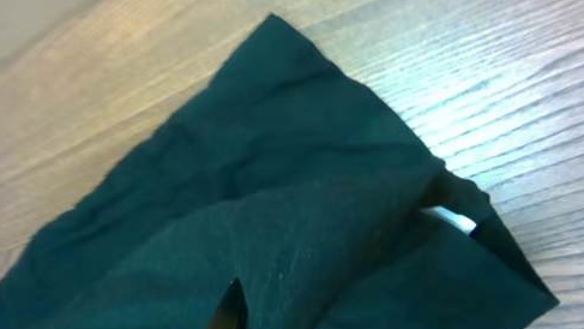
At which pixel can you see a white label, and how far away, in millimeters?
[452, 222], 263 millimeters

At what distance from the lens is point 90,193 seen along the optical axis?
40.1 cm

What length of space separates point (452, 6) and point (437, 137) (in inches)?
3.82

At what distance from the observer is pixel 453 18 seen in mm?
289

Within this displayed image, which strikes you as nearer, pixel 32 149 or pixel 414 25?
pixel 414 25

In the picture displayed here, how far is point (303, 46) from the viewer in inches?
12.82

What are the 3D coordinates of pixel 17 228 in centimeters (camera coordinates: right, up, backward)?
(-33.3, -7.8, -44.5)

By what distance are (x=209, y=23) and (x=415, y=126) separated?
21.8cm

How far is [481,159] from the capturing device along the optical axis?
10.74 inches

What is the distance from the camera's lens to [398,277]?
0.840 ft

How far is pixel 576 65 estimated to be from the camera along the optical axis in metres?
0.259

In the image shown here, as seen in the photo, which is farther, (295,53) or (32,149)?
(32,149)

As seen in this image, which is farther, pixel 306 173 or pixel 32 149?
pixel 32 149

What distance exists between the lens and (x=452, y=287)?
251mm

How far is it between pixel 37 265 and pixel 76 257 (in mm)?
60

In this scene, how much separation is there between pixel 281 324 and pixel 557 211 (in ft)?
0.817

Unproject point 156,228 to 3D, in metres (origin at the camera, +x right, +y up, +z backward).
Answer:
(-0.126, -0.060, -0.353)

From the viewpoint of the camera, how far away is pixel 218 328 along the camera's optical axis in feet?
0.219
